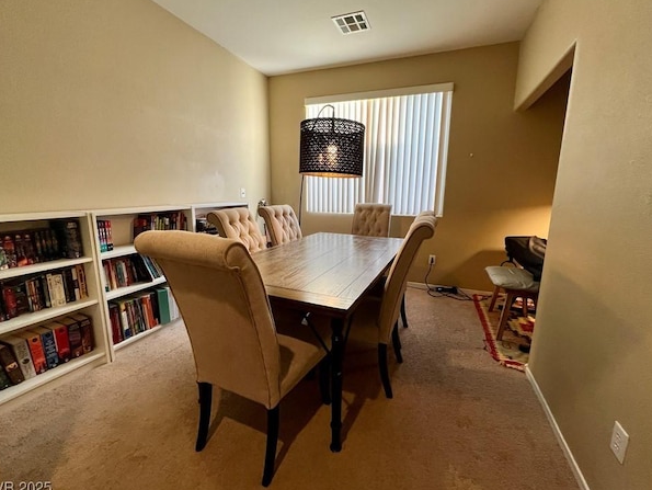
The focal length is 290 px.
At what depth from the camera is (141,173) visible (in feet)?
7.86

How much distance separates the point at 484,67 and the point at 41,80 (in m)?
3.69

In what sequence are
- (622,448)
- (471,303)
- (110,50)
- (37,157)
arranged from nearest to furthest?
1. (622,448)
2. (37,157)
3. (110,50)
4. (471,303)

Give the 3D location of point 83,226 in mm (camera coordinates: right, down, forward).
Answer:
(-1551, -122, 1873)

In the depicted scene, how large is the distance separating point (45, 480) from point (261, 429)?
0.87 m

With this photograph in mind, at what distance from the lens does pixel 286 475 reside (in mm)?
1235

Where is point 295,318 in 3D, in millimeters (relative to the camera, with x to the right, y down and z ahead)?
(-166, 404, 1588)

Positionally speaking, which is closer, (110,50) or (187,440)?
(187,440)

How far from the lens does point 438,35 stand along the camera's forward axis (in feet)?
8.95

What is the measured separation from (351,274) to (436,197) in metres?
2.27

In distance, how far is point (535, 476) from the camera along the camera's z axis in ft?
4.00

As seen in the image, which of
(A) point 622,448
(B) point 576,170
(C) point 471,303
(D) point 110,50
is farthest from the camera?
(C) point 471,303

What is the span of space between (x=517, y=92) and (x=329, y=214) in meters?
2.46

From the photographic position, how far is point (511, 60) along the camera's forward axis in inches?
111

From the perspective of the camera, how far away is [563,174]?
5.10 feet

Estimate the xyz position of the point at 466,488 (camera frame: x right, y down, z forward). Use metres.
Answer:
(0.58, 1.00, 1.18)

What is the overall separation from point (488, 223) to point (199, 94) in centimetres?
335

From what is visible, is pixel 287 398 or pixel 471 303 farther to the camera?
pixel 471 303

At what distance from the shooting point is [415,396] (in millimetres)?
1694

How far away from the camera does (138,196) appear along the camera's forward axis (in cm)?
239

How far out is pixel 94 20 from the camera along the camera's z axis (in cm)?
198

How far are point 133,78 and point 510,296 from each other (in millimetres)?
3429
